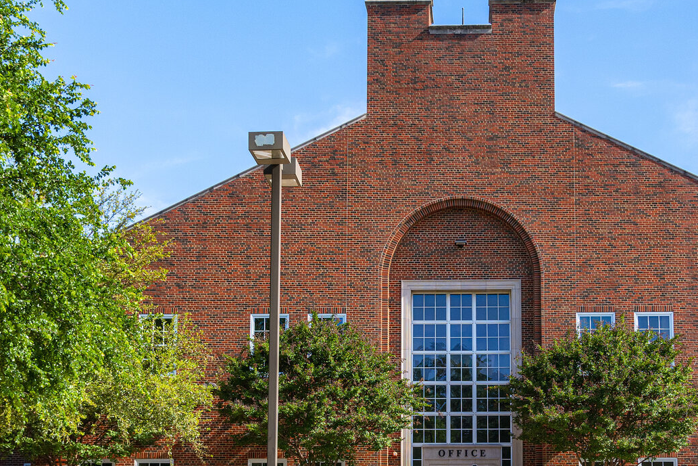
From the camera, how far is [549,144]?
105 ft

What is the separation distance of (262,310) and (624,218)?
11972 millimetres

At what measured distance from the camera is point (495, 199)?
3179 cm

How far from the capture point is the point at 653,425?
88.4 feet

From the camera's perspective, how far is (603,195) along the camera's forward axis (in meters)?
31.4

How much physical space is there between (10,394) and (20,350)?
3.85ft

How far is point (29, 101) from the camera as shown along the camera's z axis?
44.0 ft

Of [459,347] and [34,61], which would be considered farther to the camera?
[459,347]

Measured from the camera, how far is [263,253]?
31805 mm

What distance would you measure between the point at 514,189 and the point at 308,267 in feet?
23.3

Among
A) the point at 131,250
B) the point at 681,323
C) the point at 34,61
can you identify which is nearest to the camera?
the point at 34,61

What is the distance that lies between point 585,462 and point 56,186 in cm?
1955

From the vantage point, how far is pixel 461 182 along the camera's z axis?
3204cm

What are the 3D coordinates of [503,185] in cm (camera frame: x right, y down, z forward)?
(503, -151, 3185)

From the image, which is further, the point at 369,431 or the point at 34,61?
the point at 369,431

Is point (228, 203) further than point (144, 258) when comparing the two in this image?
Yes

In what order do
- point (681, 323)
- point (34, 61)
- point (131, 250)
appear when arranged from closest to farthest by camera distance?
point (34, 61)
point (131, 250)
point (681, 323)

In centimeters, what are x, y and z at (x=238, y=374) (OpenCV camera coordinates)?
(-317, 412, 2871)

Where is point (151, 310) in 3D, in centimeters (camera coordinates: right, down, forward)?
(-539, 219, 2790)

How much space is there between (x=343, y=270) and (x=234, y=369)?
513 cm

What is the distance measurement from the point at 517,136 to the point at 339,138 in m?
5.77

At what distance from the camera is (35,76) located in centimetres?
1356

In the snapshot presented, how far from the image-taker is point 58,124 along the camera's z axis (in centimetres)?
1374
